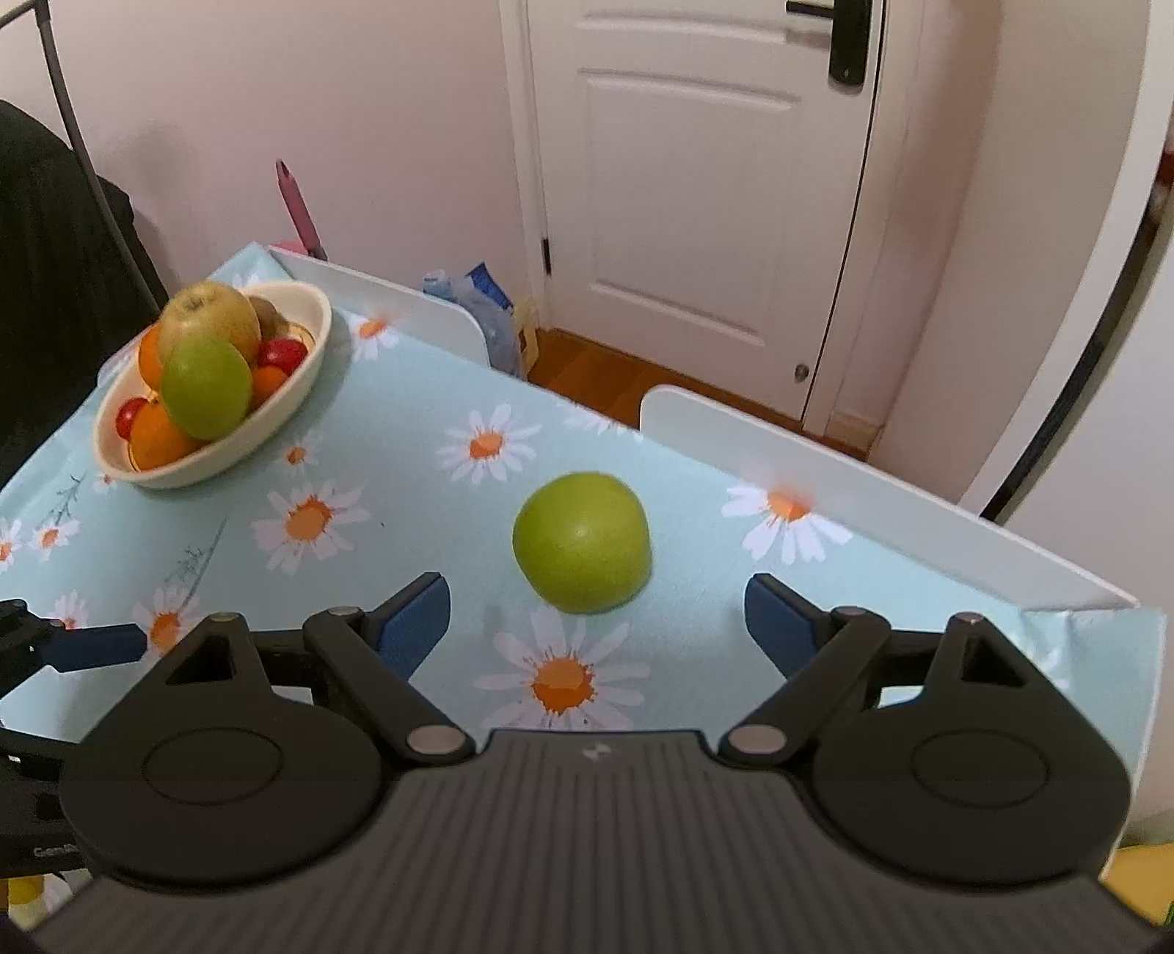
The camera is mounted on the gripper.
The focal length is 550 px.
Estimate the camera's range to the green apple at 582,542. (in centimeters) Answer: 18.8 centimeters
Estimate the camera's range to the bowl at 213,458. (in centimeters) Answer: 24.4 centimeters
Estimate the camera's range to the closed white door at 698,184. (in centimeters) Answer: 103.7 centimeters
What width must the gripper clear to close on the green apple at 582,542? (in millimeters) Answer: 51 millimeters
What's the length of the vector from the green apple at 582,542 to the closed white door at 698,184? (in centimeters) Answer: 105.6 centimeters
